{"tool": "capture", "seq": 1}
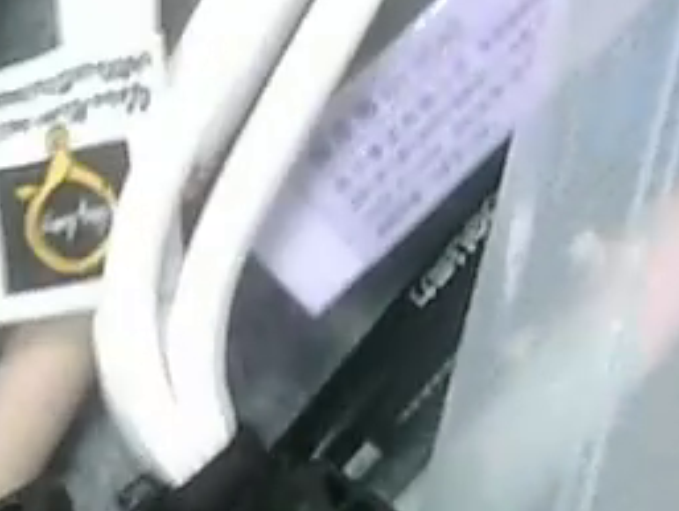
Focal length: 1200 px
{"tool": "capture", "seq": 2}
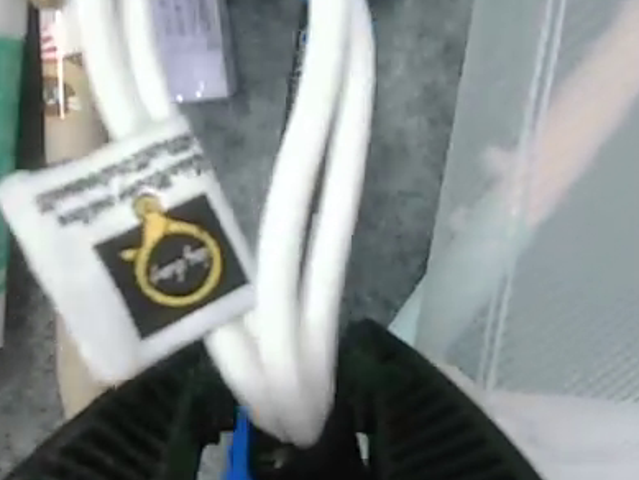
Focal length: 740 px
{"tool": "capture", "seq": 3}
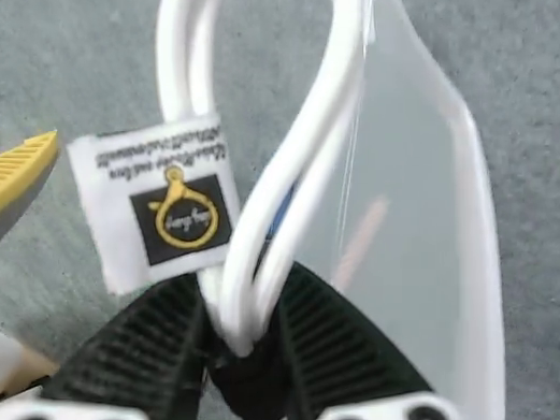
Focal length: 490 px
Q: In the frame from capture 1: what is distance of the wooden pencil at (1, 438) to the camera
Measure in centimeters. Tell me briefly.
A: 13.1 cm or so.
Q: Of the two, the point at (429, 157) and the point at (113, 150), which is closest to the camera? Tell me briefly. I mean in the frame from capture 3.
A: The point at (113, 150) is closer.
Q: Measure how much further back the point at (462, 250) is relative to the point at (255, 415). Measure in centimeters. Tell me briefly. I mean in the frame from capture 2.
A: 3.6 cm farther.
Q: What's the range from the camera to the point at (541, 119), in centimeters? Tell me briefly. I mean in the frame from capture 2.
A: About 14.0 cm.
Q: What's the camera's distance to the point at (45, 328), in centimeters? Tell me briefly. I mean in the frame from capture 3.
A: Estimated at 31.0 cm.
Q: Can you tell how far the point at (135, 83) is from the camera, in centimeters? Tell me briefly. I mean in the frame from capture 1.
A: I'd say 12.3 cm.
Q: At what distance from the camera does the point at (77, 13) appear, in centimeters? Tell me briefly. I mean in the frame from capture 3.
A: 34.2 cm or so.
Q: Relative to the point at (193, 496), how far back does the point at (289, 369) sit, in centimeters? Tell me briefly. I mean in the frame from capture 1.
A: I'd say 2.3 cm.
